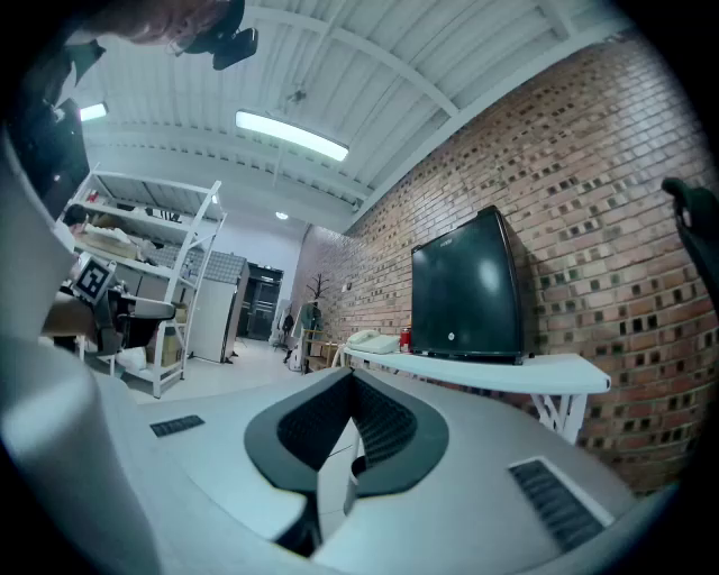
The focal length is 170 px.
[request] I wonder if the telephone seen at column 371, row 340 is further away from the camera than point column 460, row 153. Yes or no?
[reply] No.
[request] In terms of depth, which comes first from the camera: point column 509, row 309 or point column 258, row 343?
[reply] Point column 509, row 309, I think.
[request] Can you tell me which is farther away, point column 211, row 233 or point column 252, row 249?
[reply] Point column 252, row 249, by depth.
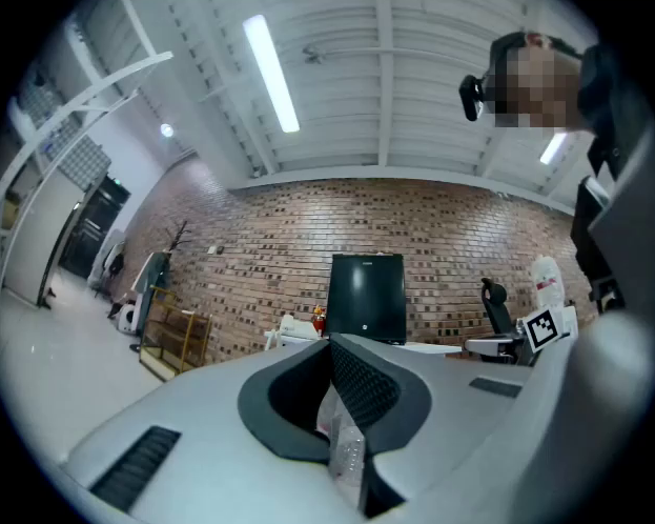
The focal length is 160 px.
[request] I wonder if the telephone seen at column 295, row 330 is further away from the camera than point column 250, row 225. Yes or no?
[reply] No.
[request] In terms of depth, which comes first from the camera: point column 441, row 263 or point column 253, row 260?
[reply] Point column 441, row 263, I think.
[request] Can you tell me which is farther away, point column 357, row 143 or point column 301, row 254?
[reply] Point column 357, row 143, by depth.
